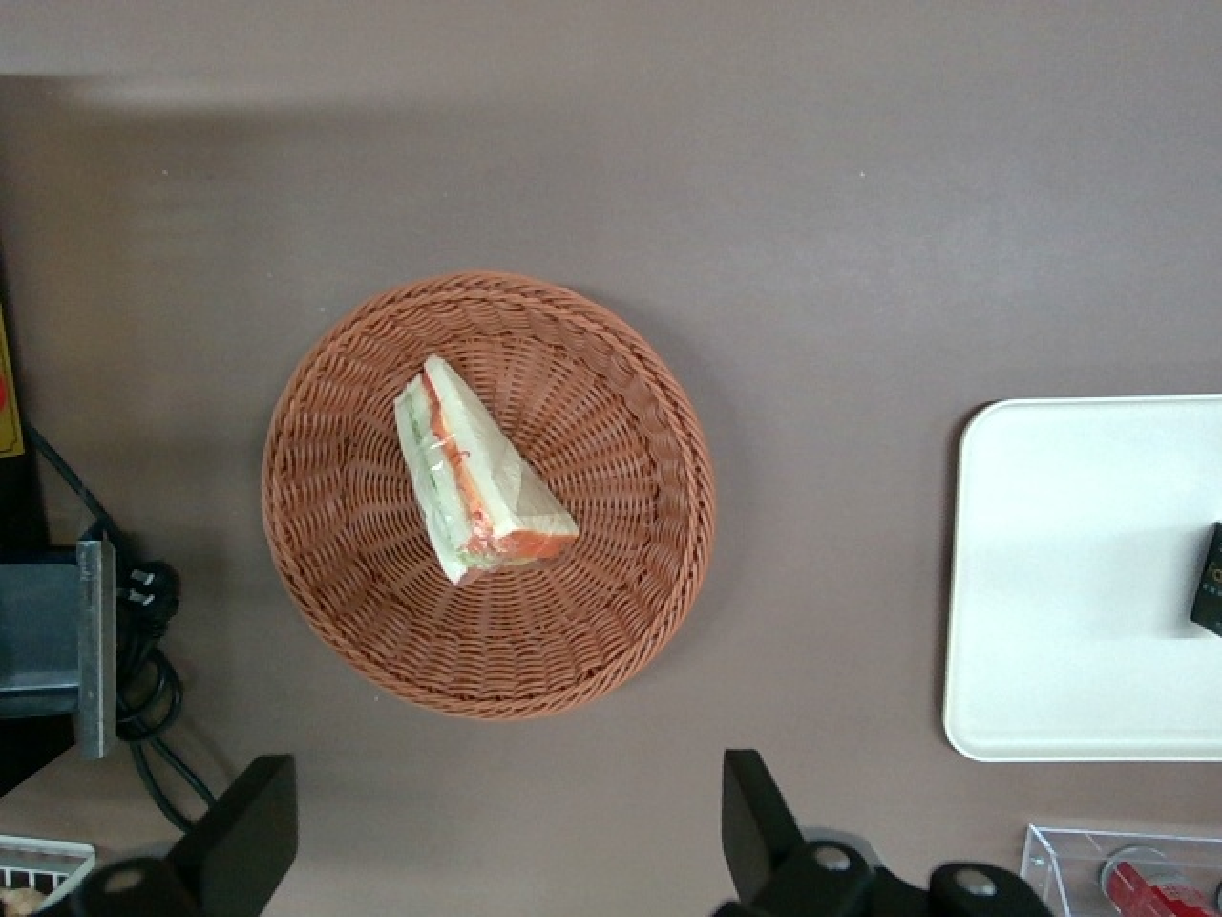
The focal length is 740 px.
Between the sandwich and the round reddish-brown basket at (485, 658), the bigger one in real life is the round reddish-brown basket.
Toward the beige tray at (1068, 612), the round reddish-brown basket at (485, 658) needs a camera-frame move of 412 mm right, 33 mm up and 7 mm back.
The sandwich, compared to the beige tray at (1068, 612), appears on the left side in the image.
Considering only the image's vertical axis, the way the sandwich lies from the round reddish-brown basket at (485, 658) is up.
